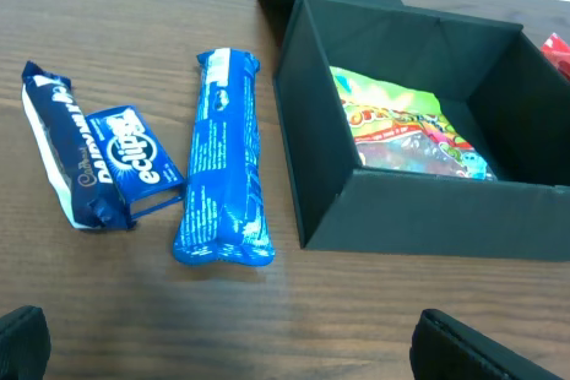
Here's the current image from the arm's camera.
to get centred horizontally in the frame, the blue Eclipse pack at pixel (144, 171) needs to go right.
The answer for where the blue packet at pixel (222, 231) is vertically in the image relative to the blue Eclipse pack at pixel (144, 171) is down.
